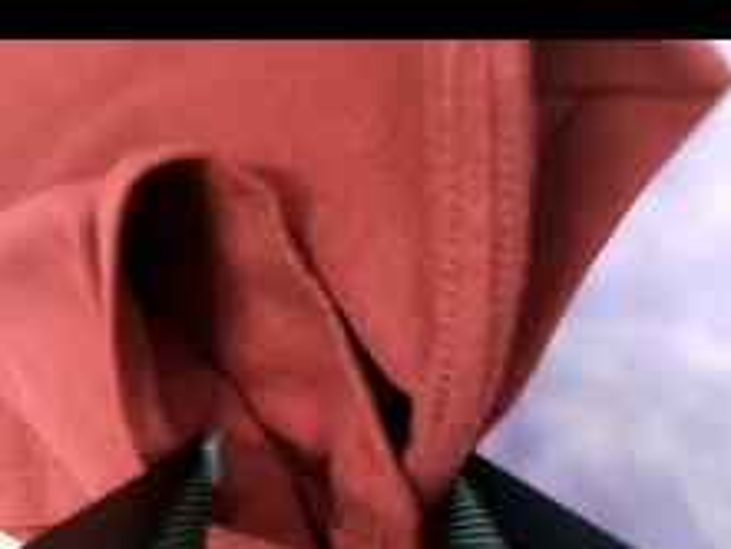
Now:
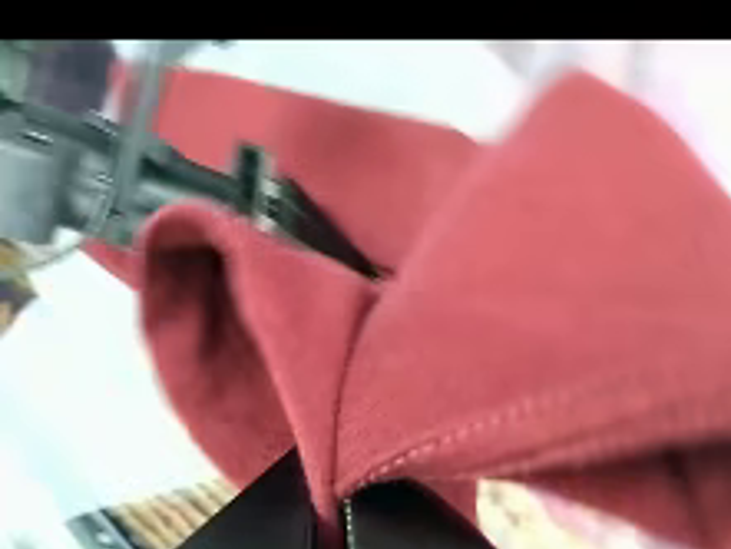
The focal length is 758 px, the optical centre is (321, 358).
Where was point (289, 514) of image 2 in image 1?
on the gripper
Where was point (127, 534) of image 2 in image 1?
out of view
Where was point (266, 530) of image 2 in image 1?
on the gripper
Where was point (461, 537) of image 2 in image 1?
on the gripper
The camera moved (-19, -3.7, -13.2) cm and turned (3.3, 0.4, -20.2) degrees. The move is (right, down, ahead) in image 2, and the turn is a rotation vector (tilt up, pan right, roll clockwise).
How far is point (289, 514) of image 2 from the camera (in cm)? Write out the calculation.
Same point in image 1: it moves with the camera, so can't triangulate
Estimated depth ~ 12.7 cm
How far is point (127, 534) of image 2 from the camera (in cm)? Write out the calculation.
Same point in image 1: out of view, so can't triangulate
Estimated depth ~ 66.5 cm
